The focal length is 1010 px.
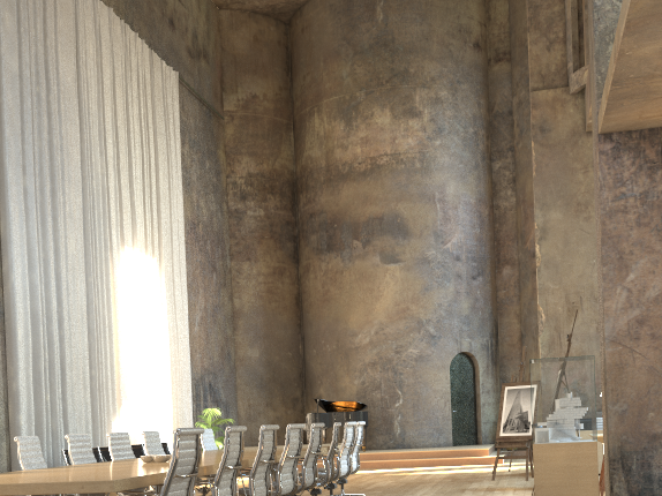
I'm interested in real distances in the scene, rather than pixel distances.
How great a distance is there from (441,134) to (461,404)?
650 centimetres

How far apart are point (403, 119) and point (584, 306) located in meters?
9.21

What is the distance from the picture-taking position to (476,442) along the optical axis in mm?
25013

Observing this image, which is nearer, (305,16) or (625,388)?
(625,388)

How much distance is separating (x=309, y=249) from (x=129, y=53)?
806cm

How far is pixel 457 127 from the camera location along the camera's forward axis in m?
25.9

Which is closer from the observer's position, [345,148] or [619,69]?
[619,69]

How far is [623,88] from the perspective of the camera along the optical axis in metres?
9.69

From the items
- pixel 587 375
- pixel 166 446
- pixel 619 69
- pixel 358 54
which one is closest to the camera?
pixel 619 69

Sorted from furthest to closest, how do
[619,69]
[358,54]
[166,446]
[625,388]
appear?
[358,54]
[166,446]
[625,388]
[619,69]

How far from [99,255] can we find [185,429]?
12.4 meters

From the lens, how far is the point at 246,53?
89.2 feet

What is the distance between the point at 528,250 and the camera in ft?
84.5

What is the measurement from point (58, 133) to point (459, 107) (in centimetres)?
1218

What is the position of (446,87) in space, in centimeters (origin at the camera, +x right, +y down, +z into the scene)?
(273, -374, 2598)

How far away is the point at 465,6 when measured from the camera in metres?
26.7

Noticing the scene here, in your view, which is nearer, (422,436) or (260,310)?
(422,436)

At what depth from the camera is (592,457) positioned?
9730 mm

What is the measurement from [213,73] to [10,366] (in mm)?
13441

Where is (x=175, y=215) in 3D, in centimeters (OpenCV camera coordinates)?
(-326, -68, 2168)

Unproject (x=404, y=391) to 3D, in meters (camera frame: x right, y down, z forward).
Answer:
(1.78, 3.42, 24.46)

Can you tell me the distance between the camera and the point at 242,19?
27.3 metres

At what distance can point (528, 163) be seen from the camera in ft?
85.2
